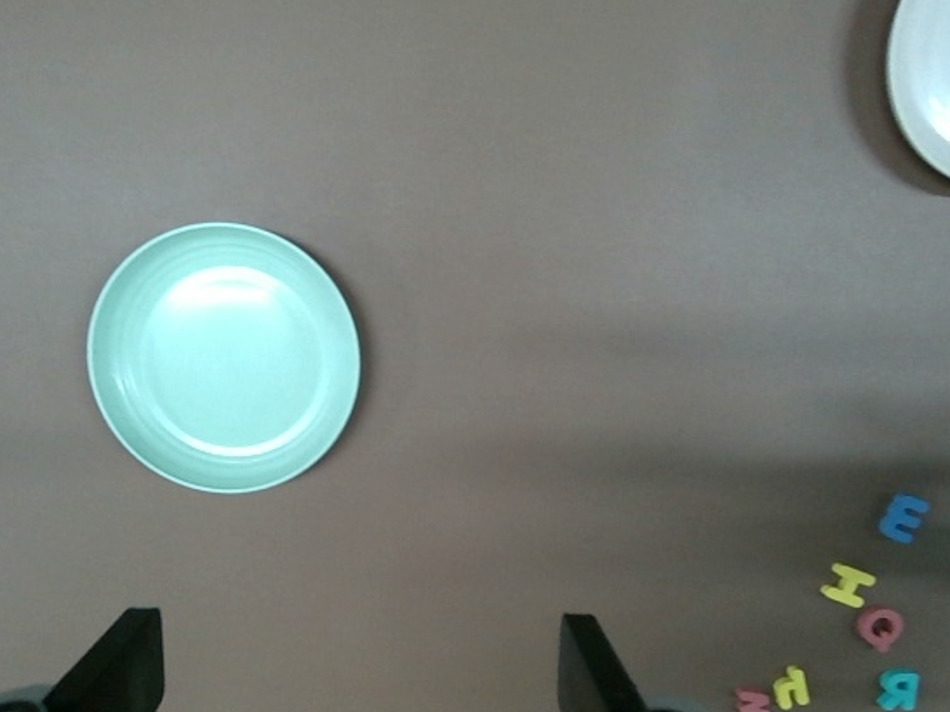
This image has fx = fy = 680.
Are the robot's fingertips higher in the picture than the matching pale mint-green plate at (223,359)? No.
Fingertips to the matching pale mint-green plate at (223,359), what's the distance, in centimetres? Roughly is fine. 38 centimeters.
